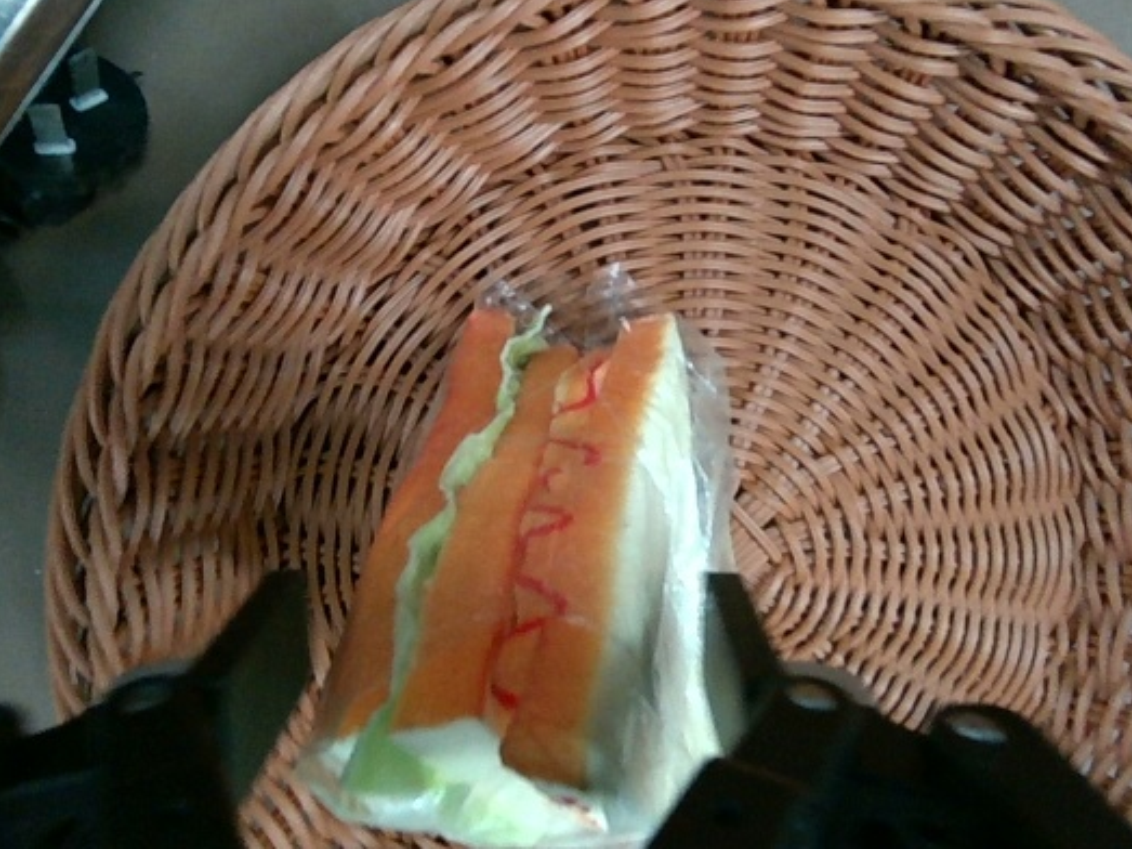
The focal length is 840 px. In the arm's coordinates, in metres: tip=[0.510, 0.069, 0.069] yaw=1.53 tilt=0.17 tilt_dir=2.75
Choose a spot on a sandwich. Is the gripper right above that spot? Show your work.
Sandwich: pixel (527, 568)
Where the gripper would land: (510, 609)
Offset right in the picture ≈ 0.003 m
Offset up in the picture ≈ 0.019 m
Picture right, in the arm's axes = (cos(yaw), sin(yaw)) = (cos(1.53), sin(1.53)) = (0.041, 0.999)
Picture up, in the arm's axes = (-sin(yaw), cos(yaw)) = (-0.999, 0.041)
Move = offset right × picture right + offset up × picture up = 0.003 × (0.041, 0.999) + 0.019 × (-0.999, 0.041) = (-0.019, 0.004) m
Goal = tip + move = (0.510, 0.069) + (-0.019, 0.004) = (0.491, 0.073) m
Length of the move = √((-0.019)² + 0.004²) = 0.019 m
Lined up (within 0.02 m)? 0.019 < 0.02, so yes
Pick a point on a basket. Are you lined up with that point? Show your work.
Basket: pixel (914, 200)
Where the gripper would land: (510, 609)
Offset right in the picture ≈ 0.107 m
Offset up in the picture ≈ 0.088 m
Picture right, in the arm's axes = (cos(yaw), sin(yaw)) = (cos(1.53), sin(1.53)) = (0.041, 0.999)
Picture up, in the arm's axes = (-sin(yaw), cos(yaw)) = (-0.999, 0.041)
Move = offset right × picture right + offset up × picture up = 0.107 × (0.041, 0.999) + 0.088 × (-0.999, 0.041) = (-0.084, 0.111) m
Goal = tip + move = (0.510, 0.069) + (-0.084, 0.111) = (0.426, 0.180) m
Length of the move = √((-0.084)² + 0.111²) = 0.139 m
Lined up (within 0.02 m)? 0.139 ≥ 0.02, so no
